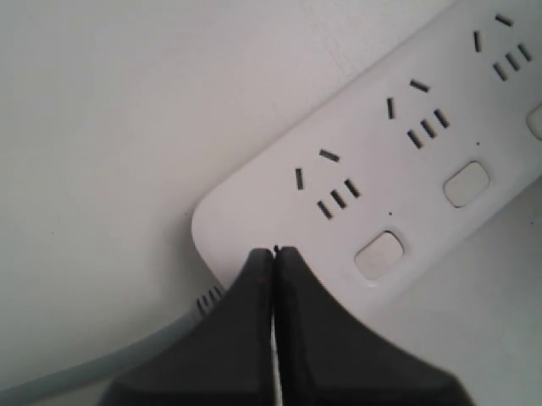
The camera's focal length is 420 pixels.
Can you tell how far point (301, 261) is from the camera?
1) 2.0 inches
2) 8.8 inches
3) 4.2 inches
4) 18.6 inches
3

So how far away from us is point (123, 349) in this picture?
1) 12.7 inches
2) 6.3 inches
2

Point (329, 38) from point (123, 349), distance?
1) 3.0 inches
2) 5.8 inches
2

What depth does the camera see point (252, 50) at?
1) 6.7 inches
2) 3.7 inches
1

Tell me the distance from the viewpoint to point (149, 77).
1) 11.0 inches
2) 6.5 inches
2

